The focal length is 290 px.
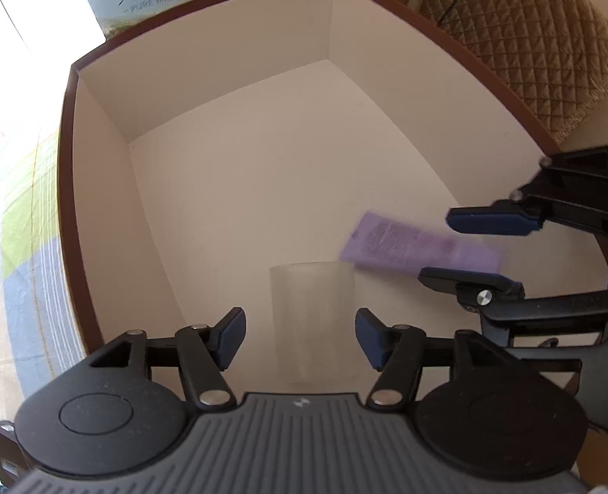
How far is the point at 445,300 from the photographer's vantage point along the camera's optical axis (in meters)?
0.197

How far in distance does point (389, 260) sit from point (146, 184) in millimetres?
209

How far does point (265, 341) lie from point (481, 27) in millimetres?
624

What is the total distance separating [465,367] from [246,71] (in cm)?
28.9

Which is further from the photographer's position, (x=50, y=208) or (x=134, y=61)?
(x=50, y=208)

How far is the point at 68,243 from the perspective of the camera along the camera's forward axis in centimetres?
9.1

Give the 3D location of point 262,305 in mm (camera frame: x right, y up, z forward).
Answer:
(-28, -40, 197)

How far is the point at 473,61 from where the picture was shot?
5.36 inches

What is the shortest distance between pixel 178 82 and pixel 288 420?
0.879 feet

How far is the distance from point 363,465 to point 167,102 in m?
0.290

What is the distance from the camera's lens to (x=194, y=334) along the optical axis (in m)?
0.095

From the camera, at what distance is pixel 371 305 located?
198 millimetres

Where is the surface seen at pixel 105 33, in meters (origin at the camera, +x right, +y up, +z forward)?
(-0.247, 0.265, 0.227)

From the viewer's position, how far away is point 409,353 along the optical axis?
3.26 inches

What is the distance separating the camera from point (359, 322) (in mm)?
129

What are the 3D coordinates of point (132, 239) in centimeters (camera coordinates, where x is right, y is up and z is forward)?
(-11.0, 0.4, 16.6)

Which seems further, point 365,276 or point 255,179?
point 255,179

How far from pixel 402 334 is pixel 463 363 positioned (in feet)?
0.102

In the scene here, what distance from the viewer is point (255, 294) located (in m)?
0.199

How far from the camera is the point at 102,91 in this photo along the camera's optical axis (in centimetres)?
17.3

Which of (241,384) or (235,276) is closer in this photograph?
(241,384)
